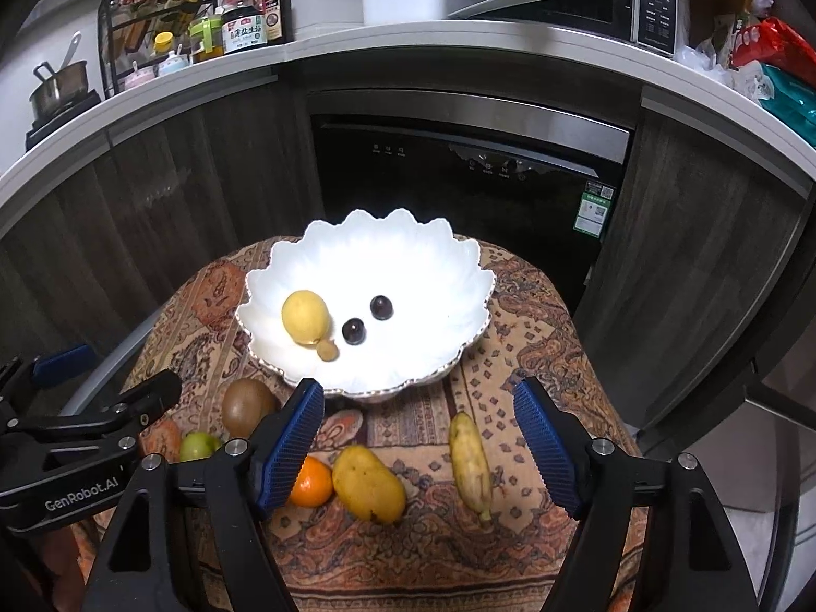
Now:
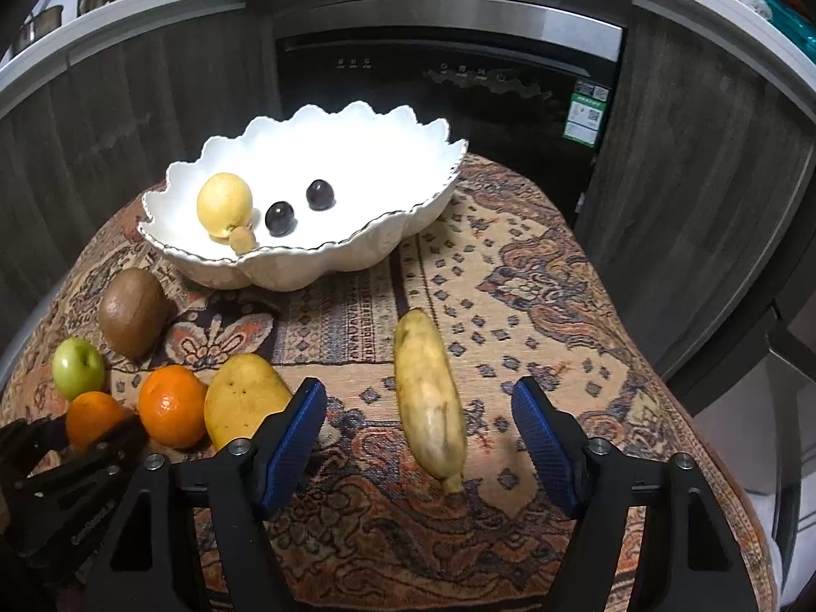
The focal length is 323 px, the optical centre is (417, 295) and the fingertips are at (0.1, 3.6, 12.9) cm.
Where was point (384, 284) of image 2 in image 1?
[437, 387]
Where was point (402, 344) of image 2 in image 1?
[455, 438]
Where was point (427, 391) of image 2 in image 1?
[471, 467]
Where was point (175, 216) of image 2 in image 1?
[266, 328]
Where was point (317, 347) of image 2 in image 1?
[397, 435]
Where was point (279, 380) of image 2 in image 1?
[380, 461]
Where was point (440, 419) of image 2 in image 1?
[478, 482]
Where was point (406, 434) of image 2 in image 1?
[458, 489]
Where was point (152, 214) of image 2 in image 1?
[250, 331]
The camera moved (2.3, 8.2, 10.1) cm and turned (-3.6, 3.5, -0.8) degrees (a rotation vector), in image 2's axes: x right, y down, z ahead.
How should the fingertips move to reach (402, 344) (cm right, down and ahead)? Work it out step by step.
In image 1: (455, 438)
Lens distortion: too large to triangulate
Depth ≈ 16.5 cm
Right of the camera = (x - centre x) × depth / focal length = (402 - 417) × 16.5 / 323 = -0.8 cm
Down from the camera = (y - centre y) × depth / focal length = (344 - 295) × 16.5 / 323 = 2.5 cm
Offset = (right, down, depth) - fingertips = (-0.8, 2.5, 16.5) - (0.1, 3.6, 12.9) = (-0.9, -1.1, 3.6) cm
Would closing now pinch that exact spot? no
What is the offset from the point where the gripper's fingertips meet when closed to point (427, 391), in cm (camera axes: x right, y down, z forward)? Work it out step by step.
In image 1: (471, 467)
Lens distortion: too large to triangulate
Depth ≈ 14.4 cm
Right of the camera = (x - centre x) × depth / focal length = (427 - 417) × 14.4 / 323 = 0.4 cm
Down from the camera = (y - centre y) × depth / focal length = (391 - 295) × 14.4 / 323 = 4.3 cm
Offset = (right, down, depth) - fingertips = (0.4, 4.3, 14.4) - (0.1, 3.6, 12.9) = (0.3, 0.7, 1.5) cm
Would closing now pinch that exact spot? maybe
